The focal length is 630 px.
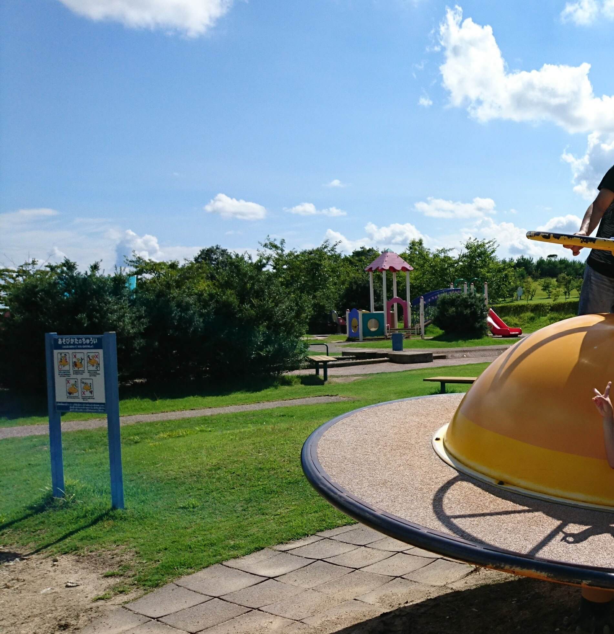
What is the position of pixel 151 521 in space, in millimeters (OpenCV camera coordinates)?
(-1538, 2016, 6277)

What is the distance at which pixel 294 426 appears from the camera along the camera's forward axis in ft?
33.4

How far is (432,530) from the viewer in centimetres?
281

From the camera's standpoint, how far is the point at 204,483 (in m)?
7.28

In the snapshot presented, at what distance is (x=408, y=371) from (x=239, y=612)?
50.8 ft

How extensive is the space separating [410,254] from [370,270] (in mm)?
23230

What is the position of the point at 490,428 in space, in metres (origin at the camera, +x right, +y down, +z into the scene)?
(1.04, 0.64, 3.62)

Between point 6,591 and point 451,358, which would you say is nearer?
point 6,591

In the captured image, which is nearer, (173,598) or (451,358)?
(173,598)

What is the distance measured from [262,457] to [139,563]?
3027 mm

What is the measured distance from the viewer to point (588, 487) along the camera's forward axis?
10.1ft

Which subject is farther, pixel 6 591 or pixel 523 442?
pixel 6 591

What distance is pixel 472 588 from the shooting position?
183 inches

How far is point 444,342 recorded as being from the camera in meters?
29.8

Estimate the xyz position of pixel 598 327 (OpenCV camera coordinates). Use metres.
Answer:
(1.66, 0.06, 3.62)

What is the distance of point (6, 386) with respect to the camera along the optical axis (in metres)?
15.0

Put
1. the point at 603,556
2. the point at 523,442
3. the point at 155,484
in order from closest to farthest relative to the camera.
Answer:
the point at 603,556, the point at 523,442, the point at 155,484

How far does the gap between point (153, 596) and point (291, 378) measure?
1322 cm

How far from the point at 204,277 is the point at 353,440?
70.6 ft

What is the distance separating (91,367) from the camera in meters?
7.10

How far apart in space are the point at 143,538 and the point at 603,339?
4.36 m

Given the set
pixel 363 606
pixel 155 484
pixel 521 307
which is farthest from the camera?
pixel 521 307

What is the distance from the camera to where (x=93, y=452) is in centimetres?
952
